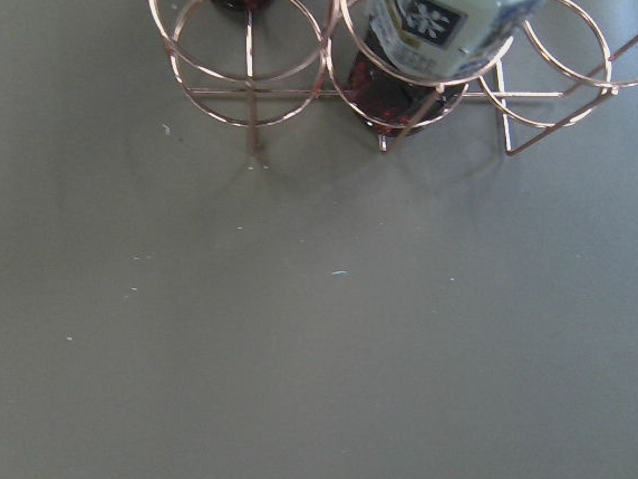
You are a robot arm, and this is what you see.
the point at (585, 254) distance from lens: 13.1 inches
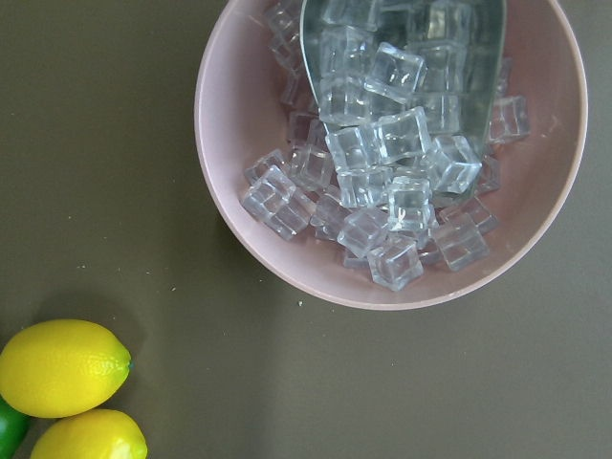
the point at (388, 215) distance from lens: 9.9 inches
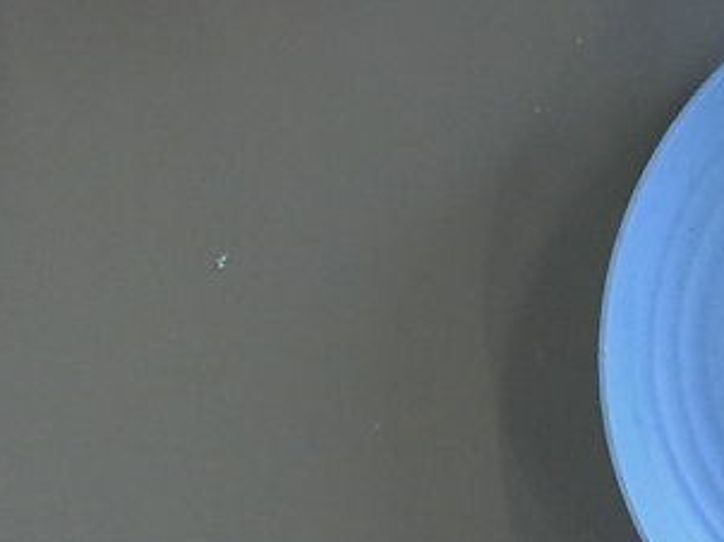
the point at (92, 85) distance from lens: 13.1 inches
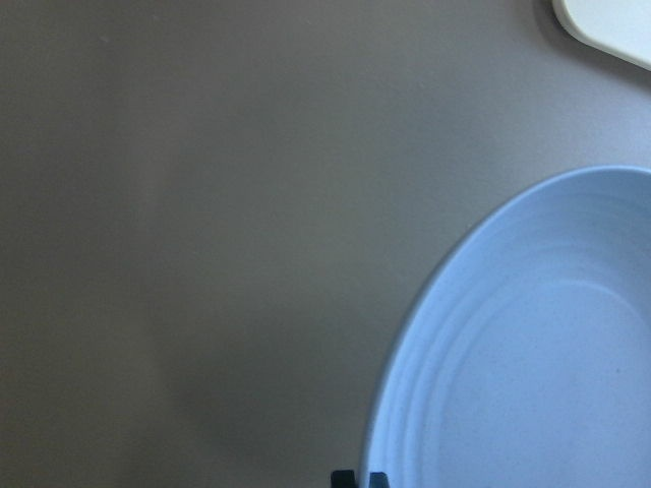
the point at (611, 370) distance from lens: 8.2 inches
